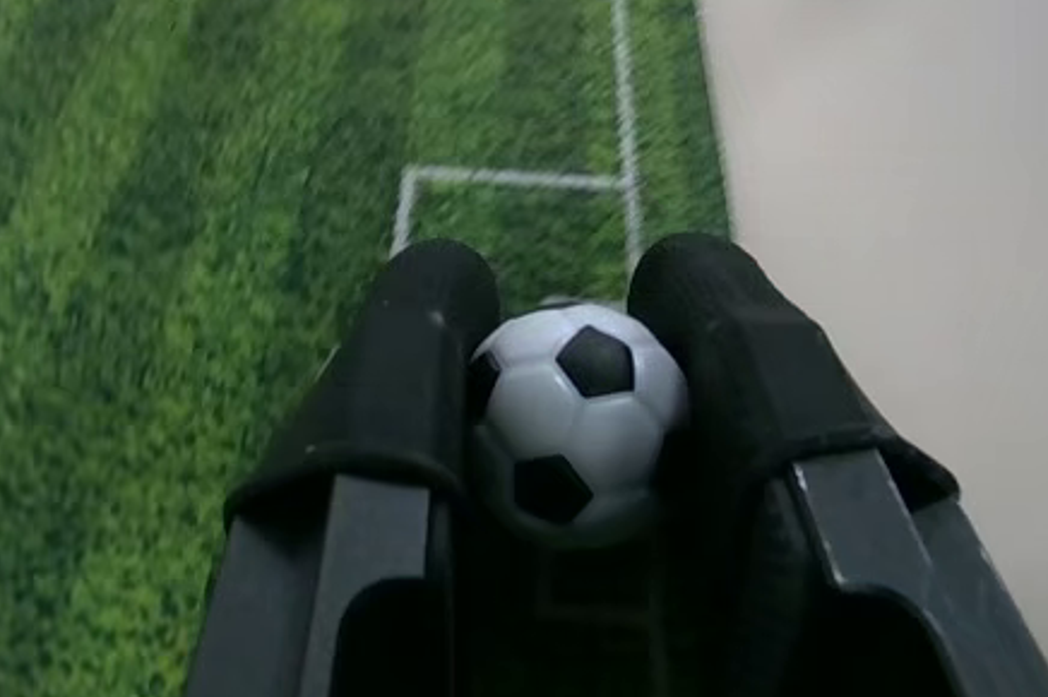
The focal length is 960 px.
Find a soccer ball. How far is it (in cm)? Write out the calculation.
Location: (573, 409)
Endpoints: (578, 306), (578, 546)
Size in the image = 546 − 306 = 240 px
Real size ≈ 2.0 cm
Depth = focal length × real size ÷ size in the image = 960 × 2.0 ÷ 240 = 8.0 cm
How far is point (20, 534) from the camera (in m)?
0.098
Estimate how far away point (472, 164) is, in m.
0.138
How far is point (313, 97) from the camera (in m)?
0.147
